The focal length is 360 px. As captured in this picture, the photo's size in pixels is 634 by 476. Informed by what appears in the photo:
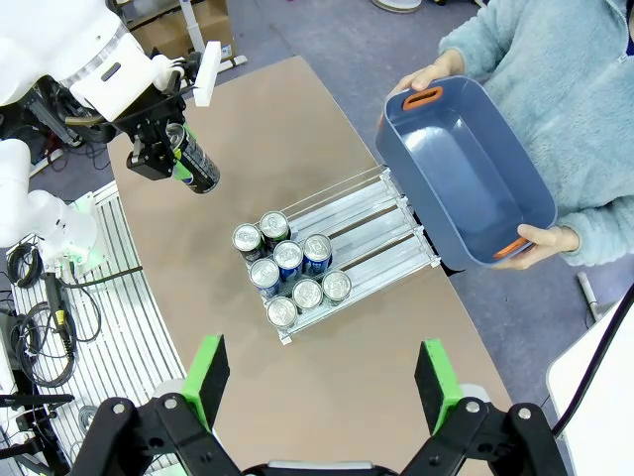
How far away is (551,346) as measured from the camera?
1.617m

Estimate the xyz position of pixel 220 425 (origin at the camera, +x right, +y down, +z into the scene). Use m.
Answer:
(-0.198, 0.374, 0.662)

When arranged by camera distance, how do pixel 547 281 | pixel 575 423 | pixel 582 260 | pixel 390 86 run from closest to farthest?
1. pixel 582 260
2. pixel 575 423
3. pixel 547 281
4. pixel 390 86

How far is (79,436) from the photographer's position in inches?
29.13

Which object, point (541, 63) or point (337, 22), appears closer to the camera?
point (541, 63)

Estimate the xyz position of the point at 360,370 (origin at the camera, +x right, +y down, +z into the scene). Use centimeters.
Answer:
(9.2, 25.4, 69.8)

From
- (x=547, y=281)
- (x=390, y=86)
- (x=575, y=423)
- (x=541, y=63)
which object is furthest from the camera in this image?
(x=390, y=86)

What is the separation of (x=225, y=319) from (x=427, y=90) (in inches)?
23.21

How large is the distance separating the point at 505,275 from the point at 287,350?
146.3 centimetres

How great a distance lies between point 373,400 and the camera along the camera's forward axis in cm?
68.2

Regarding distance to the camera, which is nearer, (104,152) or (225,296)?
(225,296)

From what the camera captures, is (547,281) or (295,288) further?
(547,281)

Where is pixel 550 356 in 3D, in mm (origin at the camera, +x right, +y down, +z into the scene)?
(1294, 607, 1602)

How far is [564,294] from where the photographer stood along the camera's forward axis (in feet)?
5.541

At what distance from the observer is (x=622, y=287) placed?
1690 mm

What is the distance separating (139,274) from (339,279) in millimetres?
572

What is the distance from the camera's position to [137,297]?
855 millimetres

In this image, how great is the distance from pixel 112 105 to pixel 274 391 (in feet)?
1.976

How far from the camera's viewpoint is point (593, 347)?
2.359ft

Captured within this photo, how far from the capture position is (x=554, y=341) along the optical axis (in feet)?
5.328

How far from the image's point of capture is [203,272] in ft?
2.450

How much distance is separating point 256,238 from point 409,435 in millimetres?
513

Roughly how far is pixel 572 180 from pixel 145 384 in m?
1.040
